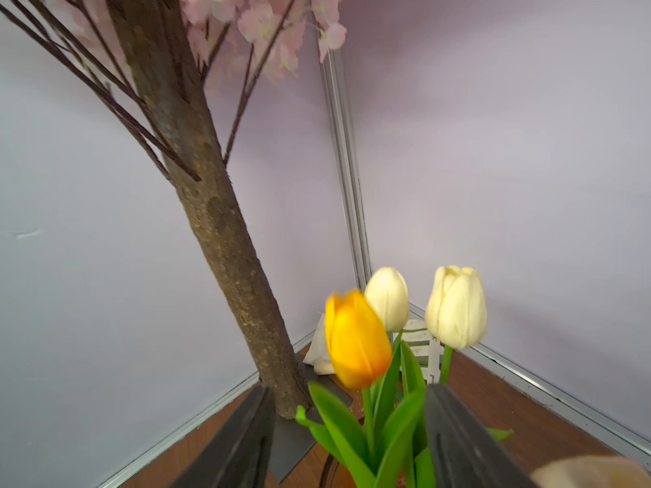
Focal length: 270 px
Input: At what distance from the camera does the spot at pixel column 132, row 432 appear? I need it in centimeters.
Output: About 46.4 cm from the camera.
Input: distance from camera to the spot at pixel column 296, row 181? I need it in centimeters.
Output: 53.9 cm or so.
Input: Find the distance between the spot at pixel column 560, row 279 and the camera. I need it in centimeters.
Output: I'd estimate 33.5 cm.
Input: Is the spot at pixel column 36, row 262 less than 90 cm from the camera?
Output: yes
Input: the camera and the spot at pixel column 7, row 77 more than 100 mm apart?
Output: yes
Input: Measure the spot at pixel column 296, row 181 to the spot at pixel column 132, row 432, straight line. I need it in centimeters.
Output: It comes to 49.3 cm.
